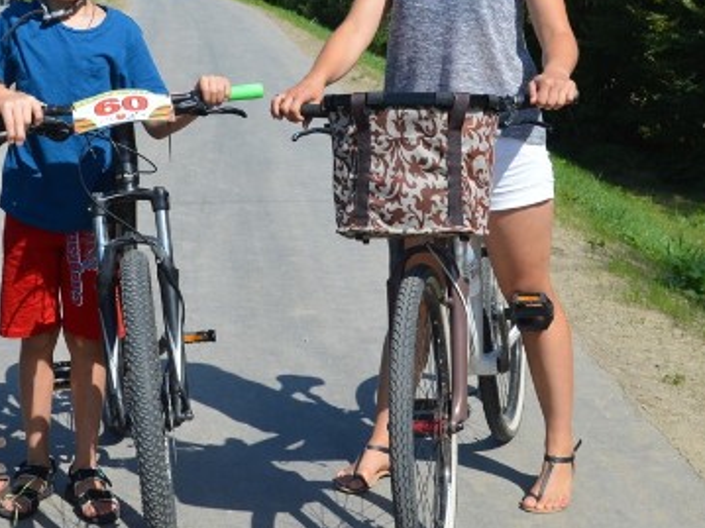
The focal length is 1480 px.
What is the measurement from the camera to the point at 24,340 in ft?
15.1

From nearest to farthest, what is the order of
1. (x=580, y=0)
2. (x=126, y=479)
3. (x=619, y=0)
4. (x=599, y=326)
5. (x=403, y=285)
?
(x=403, y=285) → (x=126, y=479) → (x=599, y=326) → (x=619, y=0) → (x=580, y=0)

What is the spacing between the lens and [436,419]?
13.7 ft

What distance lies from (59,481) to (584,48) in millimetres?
23476

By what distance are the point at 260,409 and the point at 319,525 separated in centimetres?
120

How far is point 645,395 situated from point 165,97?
2849mm

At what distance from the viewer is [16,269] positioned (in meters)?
4.43

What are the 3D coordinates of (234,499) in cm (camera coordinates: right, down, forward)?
(-38, 75, 477)

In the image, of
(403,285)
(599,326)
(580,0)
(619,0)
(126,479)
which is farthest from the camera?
(580,0)

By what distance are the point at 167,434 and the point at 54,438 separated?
4.55 ft

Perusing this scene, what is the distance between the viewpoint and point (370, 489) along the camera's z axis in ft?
15.9

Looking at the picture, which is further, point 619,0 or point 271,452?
point 619,0

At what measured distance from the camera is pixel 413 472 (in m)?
3.89

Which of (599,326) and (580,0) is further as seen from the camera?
(580,0)

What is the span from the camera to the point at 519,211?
4.57 metres

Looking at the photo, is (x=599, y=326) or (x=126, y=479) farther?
(x=599, y=326)

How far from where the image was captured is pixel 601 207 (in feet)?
41.2

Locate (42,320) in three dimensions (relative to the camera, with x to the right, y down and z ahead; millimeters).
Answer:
(-942, 175, 4450)

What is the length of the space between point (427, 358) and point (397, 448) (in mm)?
410

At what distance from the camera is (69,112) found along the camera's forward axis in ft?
12.4

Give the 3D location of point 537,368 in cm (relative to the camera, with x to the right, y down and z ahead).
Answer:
(58, 33, 483)

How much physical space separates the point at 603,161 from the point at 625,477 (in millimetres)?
21832

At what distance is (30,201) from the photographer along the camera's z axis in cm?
436
